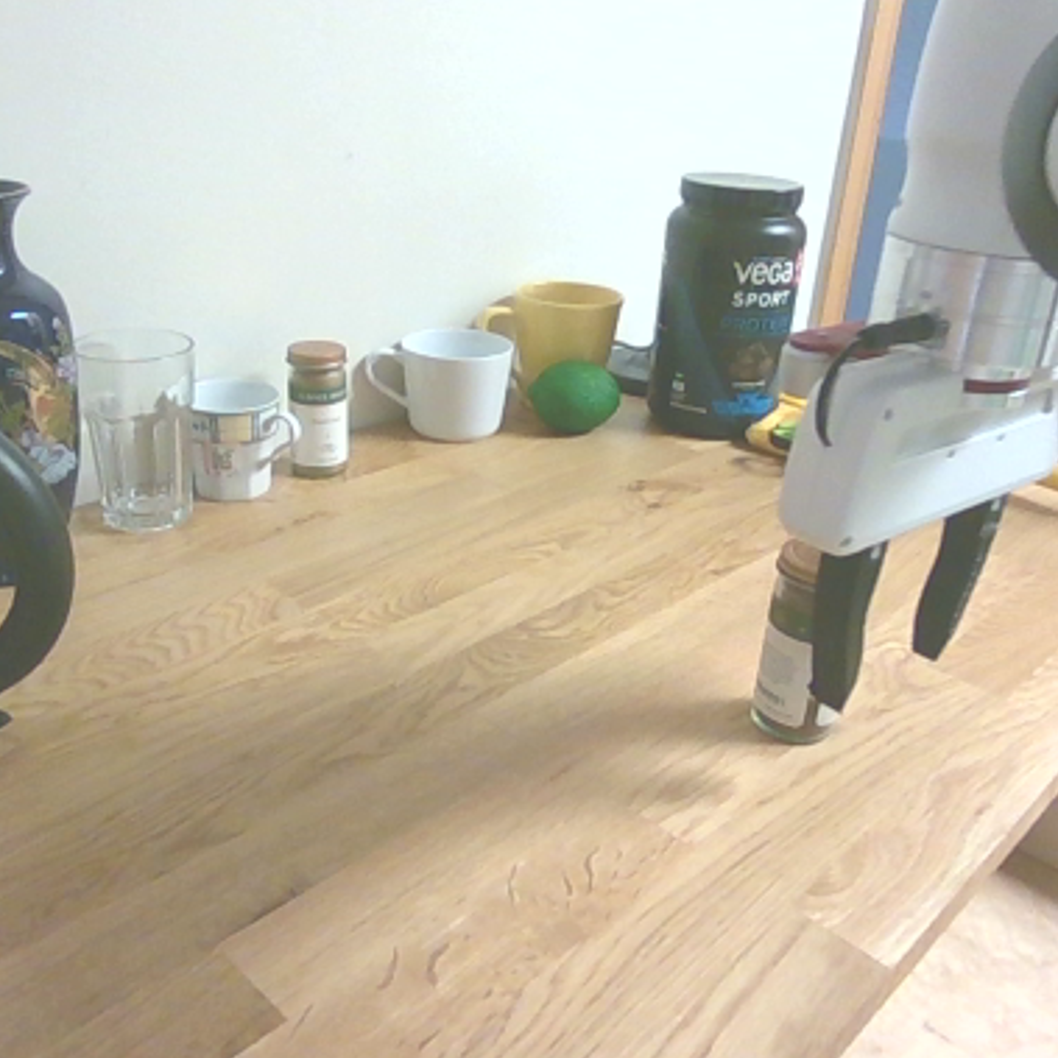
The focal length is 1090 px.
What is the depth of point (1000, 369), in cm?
47.2
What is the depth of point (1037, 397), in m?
0.527
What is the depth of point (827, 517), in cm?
45.7
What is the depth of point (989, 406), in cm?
50.1
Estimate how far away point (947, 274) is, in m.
0.453
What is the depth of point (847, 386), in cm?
44.4
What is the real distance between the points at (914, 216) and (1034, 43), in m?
0.077
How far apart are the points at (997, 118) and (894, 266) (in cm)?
7.2
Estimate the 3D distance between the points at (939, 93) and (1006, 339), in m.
0.104
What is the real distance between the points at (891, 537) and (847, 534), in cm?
5.1
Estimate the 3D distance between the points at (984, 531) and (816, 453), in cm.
15.7
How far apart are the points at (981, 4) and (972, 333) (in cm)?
12.7
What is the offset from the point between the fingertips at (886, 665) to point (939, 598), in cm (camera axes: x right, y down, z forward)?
3.3, -3.4, 1.1
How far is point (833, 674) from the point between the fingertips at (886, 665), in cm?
5.1
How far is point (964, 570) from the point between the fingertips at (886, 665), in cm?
6.3
